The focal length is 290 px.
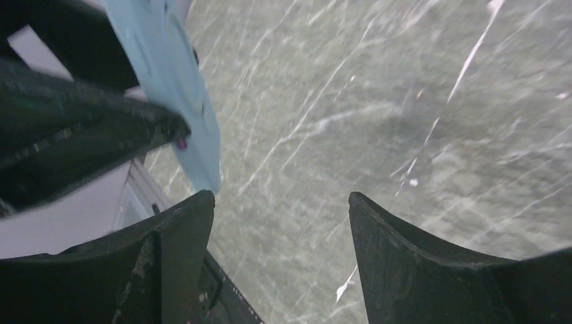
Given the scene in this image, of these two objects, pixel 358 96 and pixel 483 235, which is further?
pixel 358 96

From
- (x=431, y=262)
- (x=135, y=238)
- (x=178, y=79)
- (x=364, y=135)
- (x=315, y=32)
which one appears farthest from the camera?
(x=315, y=32)

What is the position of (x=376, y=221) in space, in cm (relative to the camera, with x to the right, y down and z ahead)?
(2.9, 2.1, 10.0)

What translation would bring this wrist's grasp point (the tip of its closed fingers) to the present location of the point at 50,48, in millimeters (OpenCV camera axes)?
(-137, -85, 23)

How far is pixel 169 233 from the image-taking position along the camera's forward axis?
0.10m

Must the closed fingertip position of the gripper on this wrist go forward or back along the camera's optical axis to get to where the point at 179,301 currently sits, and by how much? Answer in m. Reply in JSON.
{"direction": "back", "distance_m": 0.043}

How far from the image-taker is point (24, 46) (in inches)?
18.13

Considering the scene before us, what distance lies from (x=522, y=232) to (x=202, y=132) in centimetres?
23.9

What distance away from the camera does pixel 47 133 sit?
4.64 inches

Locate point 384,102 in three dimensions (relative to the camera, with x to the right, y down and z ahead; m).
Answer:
(0.094, -0.058, 0.292)

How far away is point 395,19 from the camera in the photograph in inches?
11.42

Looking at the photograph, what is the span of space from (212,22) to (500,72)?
1.430ft

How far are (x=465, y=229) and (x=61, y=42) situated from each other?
315 mm

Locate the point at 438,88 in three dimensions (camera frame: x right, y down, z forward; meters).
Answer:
(0.132, -0.064, 0.261)

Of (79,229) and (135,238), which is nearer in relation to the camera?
(135,238)

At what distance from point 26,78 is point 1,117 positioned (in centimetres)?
1.9

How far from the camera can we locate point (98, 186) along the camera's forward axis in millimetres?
641

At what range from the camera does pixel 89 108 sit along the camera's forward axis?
0.12 metres

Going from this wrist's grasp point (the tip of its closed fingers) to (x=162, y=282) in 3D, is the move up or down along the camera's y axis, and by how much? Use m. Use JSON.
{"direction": "down", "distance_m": 0.020}

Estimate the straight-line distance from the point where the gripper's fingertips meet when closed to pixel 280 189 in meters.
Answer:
0.23

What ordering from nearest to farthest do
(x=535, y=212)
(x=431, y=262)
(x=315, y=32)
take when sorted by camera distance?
(x=431, y=262), (x=535, y=212), (x=315, y=32)

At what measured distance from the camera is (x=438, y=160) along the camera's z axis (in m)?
0.26

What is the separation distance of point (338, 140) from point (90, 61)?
0.23 metres

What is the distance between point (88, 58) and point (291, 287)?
12.01 inches

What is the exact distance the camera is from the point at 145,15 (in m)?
0.11

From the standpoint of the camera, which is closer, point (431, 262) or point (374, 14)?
point (431, 262)

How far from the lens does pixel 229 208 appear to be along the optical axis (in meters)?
0.44
